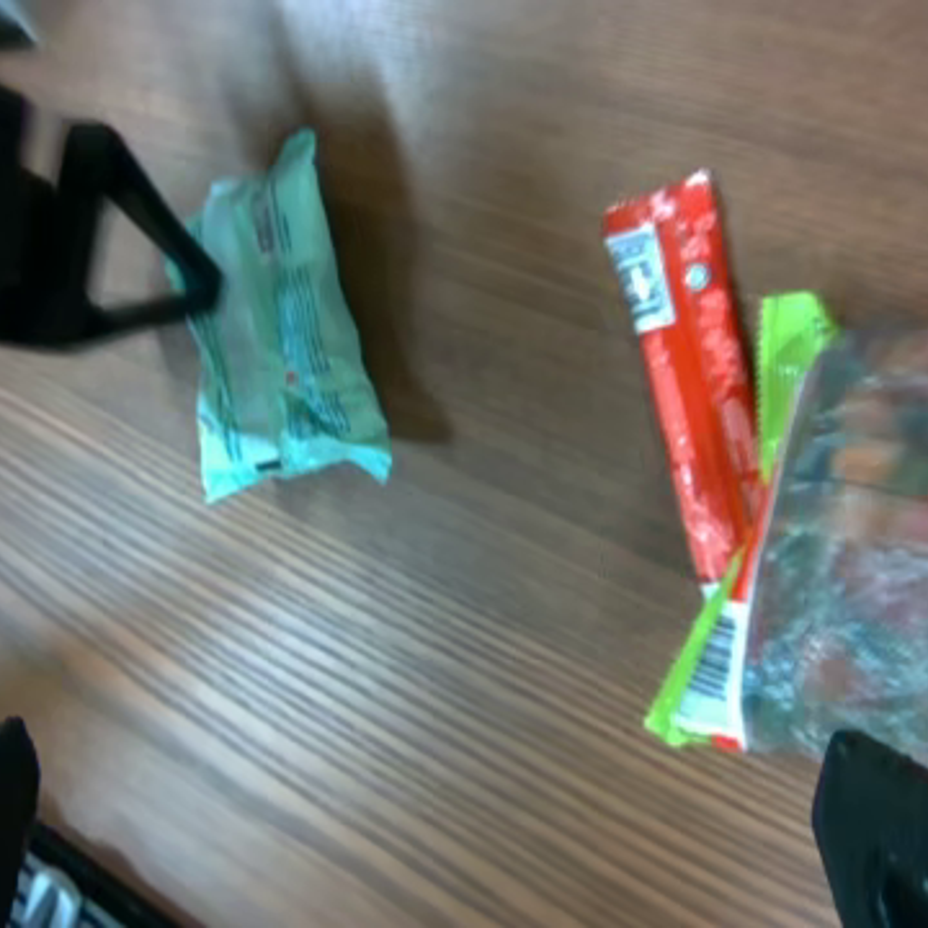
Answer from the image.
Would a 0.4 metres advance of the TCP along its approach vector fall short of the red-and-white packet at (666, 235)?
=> no
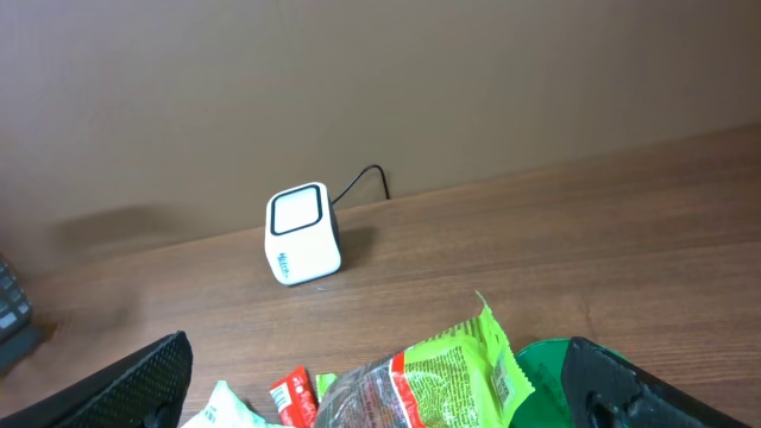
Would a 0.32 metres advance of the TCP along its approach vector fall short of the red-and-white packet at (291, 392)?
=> no
